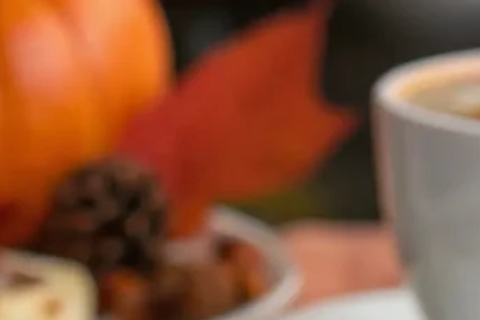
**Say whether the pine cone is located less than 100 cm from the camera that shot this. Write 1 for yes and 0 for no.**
1

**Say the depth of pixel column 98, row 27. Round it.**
about 73 cm

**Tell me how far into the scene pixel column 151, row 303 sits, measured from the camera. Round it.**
about 66 cm

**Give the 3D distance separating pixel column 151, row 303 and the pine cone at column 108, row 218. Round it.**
about 4 cm

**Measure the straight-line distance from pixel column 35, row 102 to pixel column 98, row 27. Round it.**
about 4 cm

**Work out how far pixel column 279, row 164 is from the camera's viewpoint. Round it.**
about 75 cm

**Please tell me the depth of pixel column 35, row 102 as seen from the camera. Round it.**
about 71 cm

